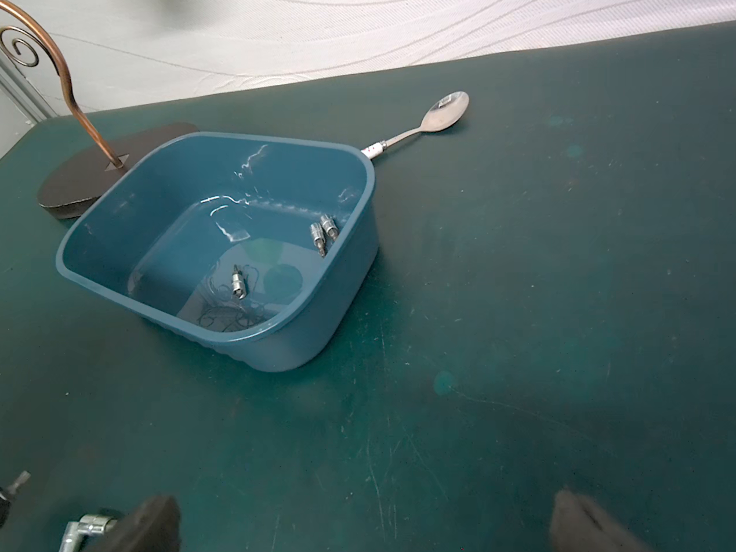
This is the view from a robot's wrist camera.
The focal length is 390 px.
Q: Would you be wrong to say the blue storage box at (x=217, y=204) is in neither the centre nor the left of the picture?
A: Yes
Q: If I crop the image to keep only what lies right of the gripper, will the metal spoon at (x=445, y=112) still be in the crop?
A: Yes
